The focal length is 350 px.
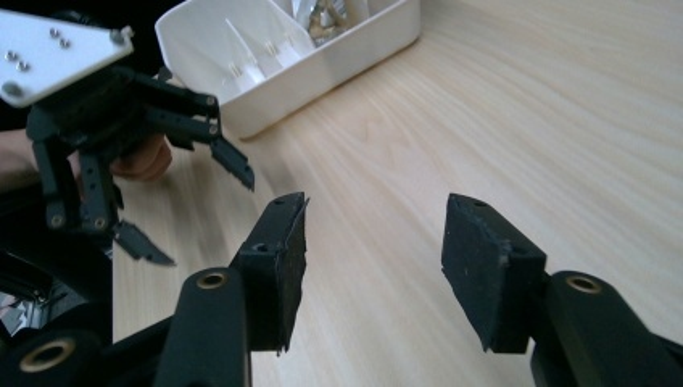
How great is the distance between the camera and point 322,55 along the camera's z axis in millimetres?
302

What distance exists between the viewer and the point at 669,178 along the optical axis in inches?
7.60

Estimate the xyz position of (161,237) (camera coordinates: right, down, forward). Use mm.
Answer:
(-154, 38, 299)

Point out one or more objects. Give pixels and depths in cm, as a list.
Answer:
- white tray (347, 55): 31.4 cm

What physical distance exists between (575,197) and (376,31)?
0.209 metres

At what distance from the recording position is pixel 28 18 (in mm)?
181

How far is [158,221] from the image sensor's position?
31.3cm

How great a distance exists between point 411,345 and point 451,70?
233mm

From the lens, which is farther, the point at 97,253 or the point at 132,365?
the point at 97,253

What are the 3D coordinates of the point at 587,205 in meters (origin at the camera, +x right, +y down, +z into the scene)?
(0.140, 0.007, 0.198)

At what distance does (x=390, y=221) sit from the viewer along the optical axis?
0.235 meters

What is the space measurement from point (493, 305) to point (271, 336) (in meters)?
0.048

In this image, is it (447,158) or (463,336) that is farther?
(447,158)

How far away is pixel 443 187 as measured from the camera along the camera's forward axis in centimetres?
23.7

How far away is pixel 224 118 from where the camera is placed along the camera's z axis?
1.002 feet

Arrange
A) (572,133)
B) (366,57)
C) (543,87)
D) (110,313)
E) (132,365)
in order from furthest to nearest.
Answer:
(110,313) > (366,57) > (543,87) > (572,133) > (132,365)

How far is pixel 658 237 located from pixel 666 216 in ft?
0.046

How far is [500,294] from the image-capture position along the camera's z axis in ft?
0.233
